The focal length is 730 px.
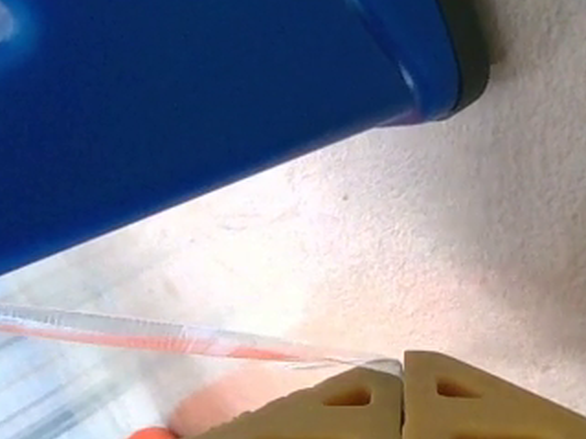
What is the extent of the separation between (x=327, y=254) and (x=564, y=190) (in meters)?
0.065

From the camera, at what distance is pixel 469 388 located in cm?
8.3

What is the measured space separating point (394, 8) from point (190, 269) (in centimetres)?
16.1

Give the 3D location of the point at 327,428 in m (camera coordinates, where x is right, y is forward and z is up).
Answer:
(0.004, 0.076, -0.021)

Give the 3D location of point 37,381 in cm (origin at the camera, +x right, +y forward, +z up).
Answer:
(-28.1, 89.1, -17.7)

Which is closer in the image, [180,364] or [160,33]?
[160,33]

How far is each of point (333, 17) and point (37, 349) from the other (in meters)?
0.891

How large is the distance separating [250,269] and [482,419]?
107 millimetres

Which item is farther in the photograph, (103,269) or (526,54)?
(103,269)

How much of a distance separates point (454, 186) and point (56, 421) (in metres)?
0.874

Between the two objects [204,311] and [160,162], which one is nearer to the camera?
[160,162]

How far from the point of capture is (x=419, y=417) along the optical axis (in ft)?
0.248

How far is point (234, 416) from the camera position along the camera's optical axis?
0.258 meters

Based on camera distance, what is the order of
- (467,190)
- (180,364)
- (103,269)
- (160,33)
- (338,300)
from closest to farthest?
(160,33)
(467,190)
(338,300)
(180,364)
(103,269)

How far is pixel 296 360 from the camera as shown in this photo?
0.600 feet

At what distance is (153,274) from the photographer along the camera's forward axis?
26.1 centimetres

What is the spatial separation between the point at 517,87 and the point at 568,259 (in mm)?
22

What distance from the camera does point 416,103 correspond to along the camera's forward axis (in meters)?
0.074

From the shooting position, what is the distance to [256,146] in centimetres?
6.8

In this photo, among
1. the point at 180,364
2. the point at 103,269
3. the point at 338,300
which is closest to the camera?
the point at 338,300

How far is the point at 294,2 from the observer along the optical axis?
0.215 feet

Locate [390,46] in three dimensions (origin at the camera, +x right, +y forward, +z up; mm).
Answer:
(10, 70, 17)

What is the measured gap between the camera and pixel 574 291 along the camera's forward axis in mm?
86
